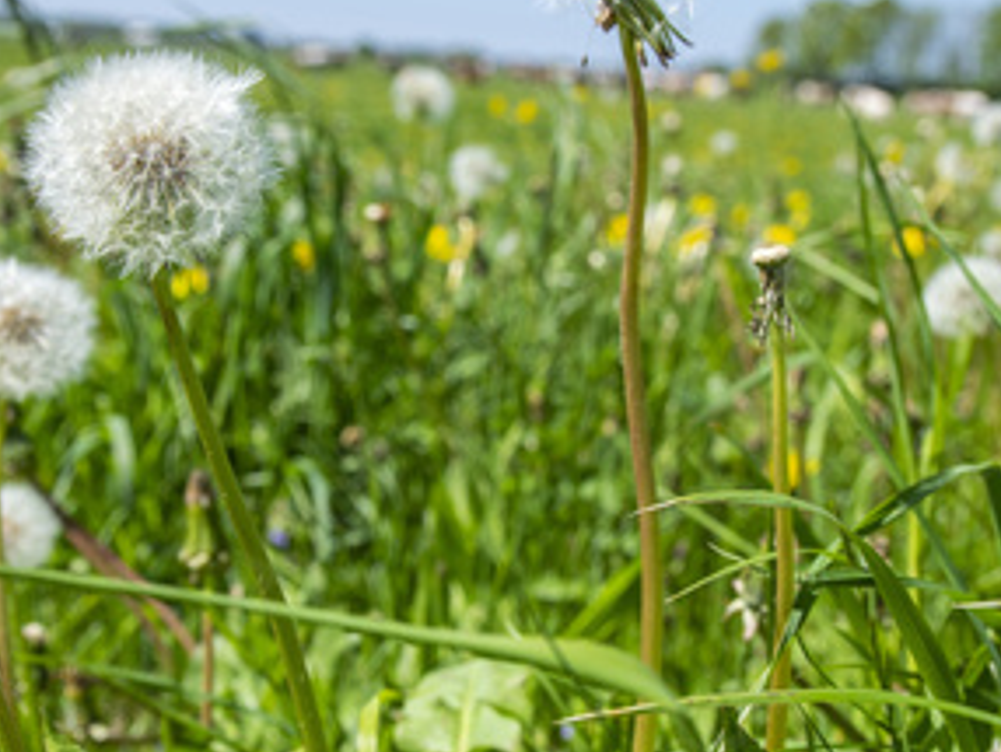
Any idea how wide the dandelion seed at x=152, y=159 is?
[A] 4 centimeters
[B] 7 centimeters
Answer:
A
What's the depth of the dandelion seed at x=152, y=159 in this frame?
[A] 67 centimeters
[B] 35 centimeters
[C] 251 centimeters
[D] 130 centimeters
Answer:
B
